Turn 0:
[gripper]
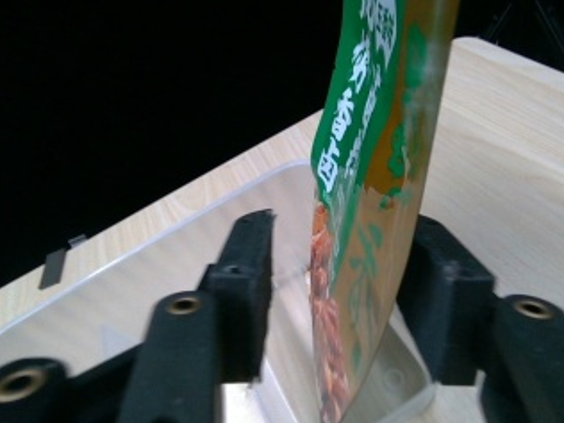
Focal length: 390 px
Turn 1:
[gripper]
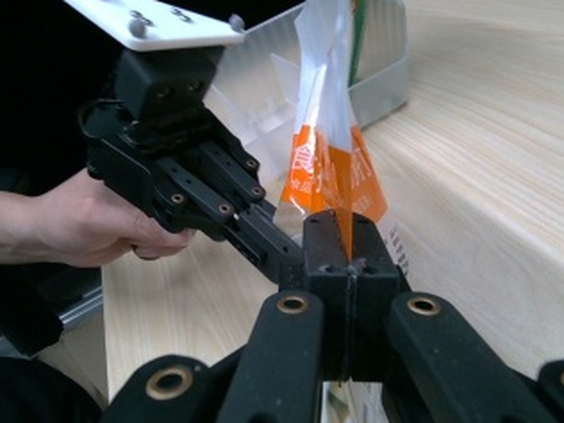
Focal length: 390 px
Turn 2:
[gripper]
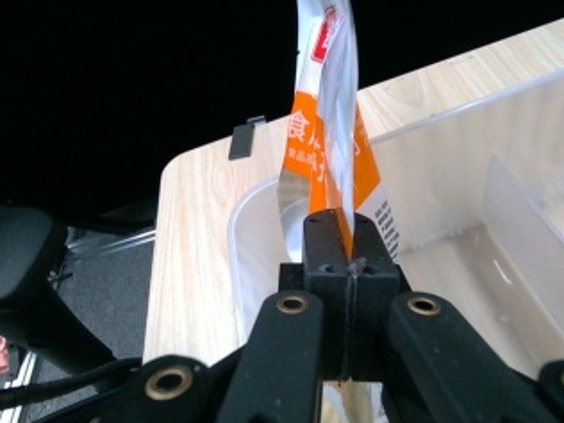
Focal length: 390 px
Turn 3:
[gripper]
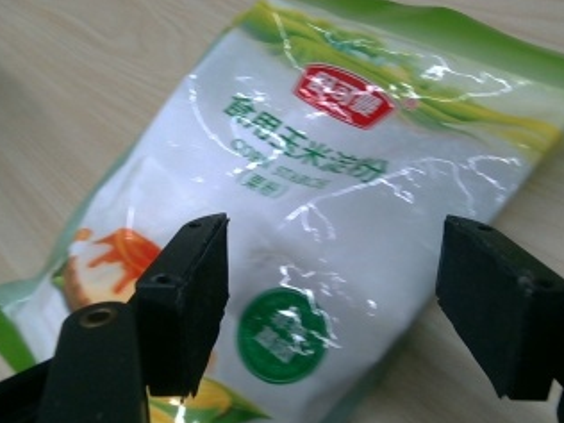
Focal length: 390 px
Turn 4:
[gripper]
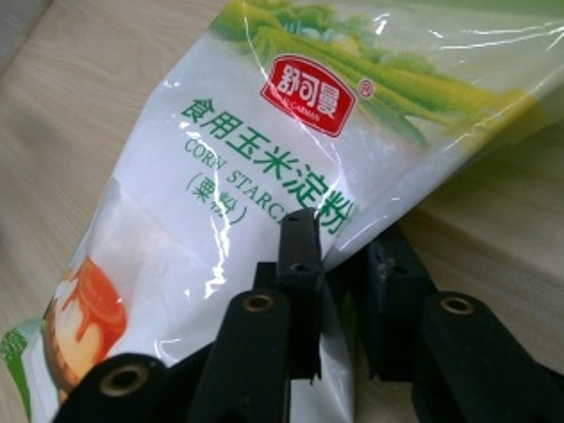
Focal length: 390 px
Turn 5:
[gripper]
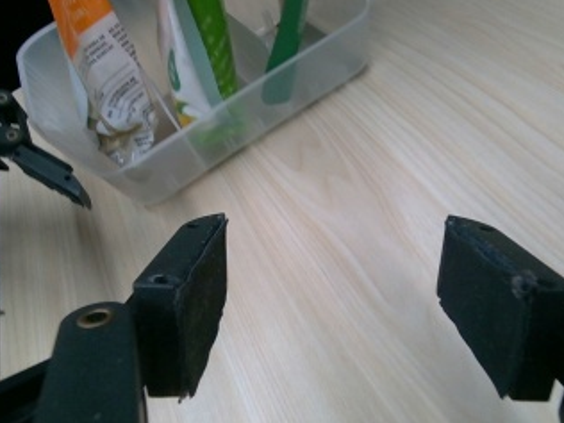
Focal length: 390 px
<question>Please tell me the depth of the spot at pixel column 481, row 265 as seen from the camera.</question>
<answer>81 mm</answer>
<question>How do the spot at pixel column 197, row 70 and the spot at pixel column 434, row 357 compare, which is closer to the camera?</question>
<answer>The spot at pixel column 434, row 357</answer>
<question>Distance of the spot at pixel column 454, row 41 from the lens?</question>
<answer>296 mm</answer>
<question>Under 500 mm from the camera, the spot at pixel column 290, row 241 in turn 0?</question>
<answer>Yep</answer>
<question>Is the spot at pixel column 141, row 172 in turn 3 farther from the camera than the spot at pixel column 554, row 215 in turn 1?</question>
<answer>Nope</answer>
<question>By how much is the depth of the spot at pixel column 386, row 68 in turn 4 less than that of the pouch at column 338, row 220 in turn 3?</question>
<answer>28 mm</answer>
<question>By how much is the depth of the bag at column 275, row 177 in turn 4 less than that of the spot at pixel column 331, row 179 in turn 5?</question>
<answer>165 mm</answer>
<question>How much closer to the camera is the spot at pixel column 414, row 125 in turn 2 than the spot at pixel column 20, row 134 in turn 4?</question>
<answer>89 mm</answer>
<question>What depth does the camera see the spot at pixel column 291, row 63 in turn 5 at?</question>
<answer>258 mm</answer>
